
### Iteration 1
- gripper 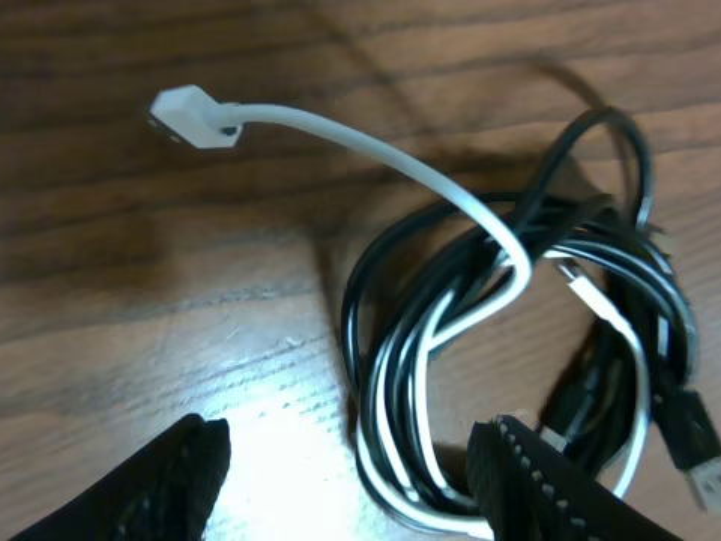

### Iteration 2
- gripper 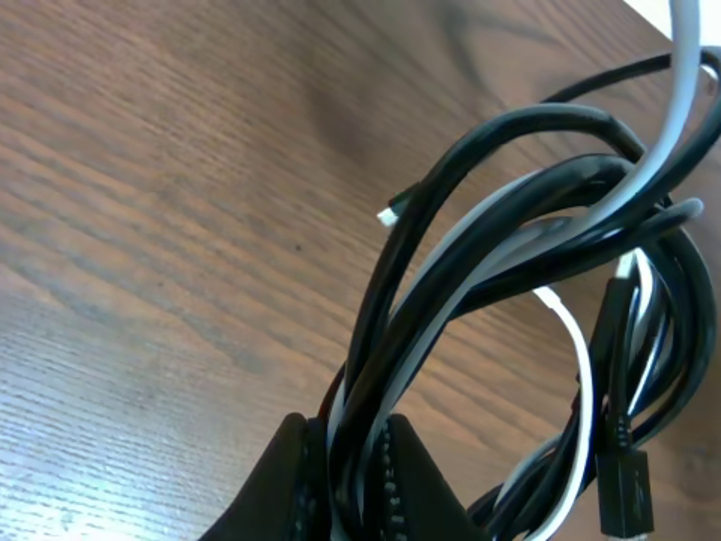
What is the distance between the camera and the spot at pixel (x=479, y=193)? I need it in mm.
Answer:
approximately 327mm
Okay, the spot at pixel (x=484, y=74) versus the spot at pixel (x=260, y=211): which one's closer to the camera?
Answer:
the spot at pixel (x=260, y=211)
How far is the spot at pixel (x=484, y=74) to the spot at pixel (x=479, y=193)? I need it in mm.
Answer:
approximately 79mm
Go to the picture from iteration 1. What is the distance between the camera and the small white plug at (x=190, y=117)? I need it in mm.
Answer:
approximately 97mm
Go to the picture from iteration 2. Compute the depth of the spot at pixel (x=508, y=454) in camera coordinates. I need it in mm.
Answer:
approximately 340mm
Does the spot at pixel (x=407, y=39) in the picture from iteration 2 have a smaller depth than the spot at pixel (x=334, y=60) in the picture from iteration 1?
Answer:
no
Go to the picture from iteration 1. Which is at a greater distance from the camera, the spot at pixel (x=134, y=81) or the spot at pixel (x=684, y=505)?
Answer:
the spot at pixel (x=684, y=505)
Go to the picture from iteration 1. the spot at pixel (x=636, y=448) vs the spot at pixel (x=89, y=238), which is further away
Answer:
the spot at pixel (x=636, y=448)
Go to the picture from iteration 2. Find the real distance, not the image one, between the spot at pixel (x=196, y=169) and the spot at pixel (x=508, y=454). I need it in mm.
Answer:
approximately 275mm
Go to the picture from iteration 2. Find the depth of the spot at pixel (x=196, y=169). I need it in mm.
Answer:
approximately 257mm
